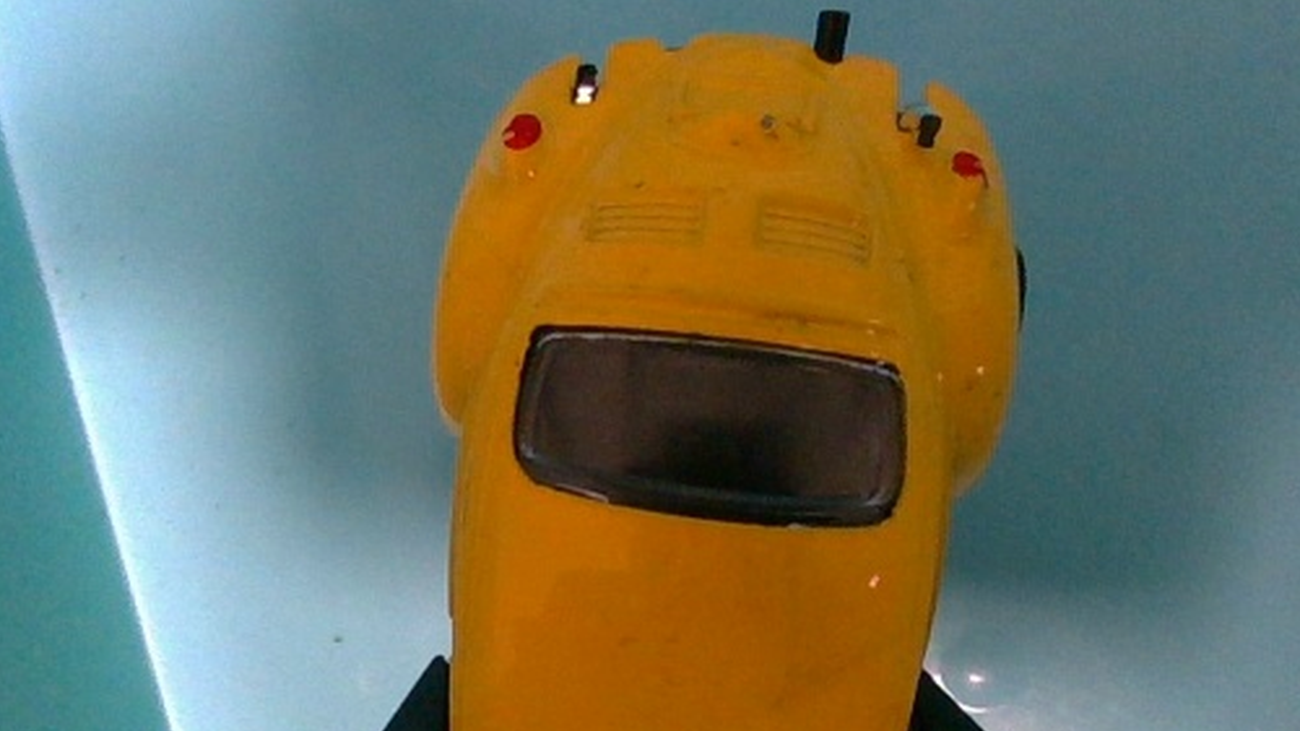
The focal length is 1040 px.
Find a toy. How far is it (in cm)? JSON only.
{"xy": [711, 563], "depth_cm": 7.2}
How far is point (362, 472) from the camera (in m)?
0.133
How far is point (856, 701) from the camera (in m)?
0.074
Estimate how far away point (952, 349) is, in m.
0.081
